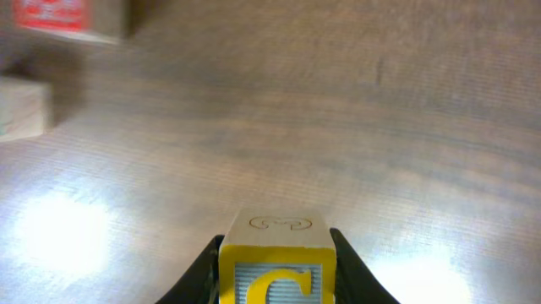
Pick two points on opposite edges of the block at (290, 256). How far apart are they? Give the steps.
Real span ~ 3.0 cm
Opposite edges: (219, 256), (336, 256)
Span in the image = 336 - 219 = 117 px
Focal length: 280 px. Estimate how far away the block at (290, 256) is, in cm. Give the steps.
Distance = focal length * real span / span in the image = 280 * 3.0 / 117 = 7.2 cm
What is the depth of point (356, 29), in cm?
14.0
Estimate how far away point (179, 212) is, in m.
0.17
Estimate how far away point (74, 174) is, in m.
0.17
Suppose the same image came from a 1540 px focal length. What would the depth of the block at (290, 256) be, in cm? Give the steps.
Distance = focal length * real span / span in the image = 1540 * 3.0 / 117 = 39.5 cm
